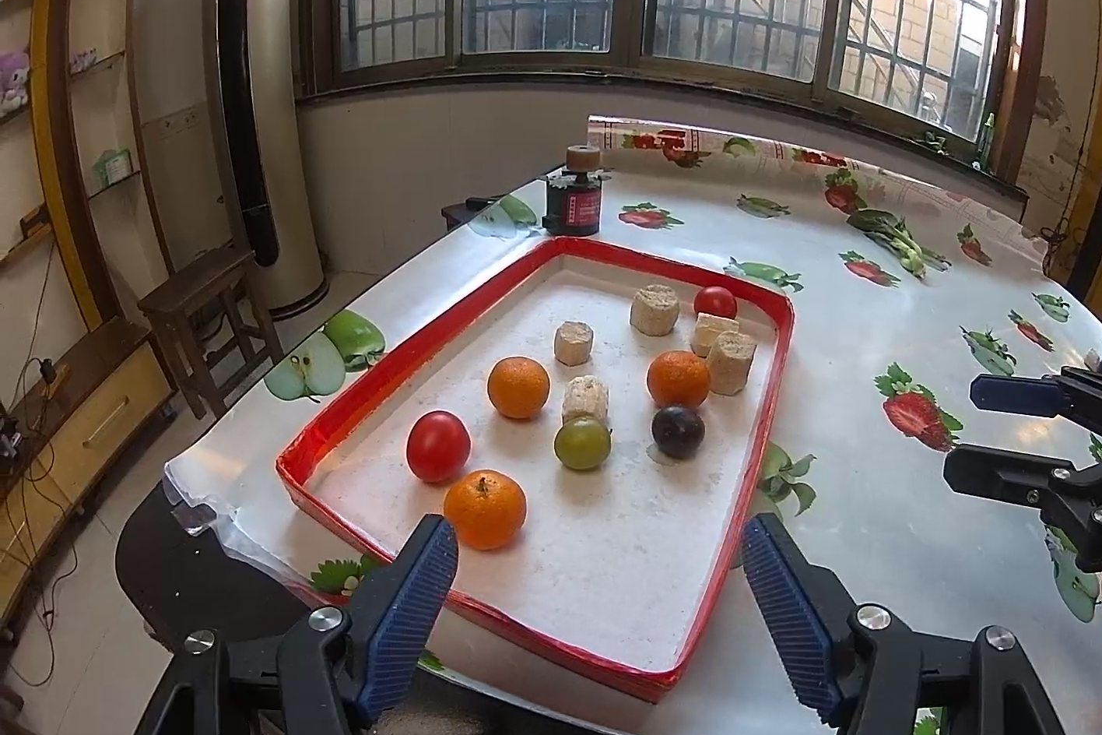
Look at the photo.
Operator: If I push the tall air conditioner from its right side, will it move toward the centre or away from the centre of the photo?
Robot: away from the centre
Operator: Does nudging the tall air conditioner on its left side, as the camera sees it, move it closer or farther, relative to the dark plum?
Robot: closer
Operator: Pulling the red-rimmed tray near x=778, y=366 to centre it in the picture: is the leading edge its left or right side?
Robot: left
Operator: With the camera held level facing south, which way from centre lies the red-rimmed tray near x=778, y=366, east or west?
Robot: west
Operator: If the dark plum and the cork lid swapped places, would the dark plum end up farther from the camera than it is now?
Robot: yes
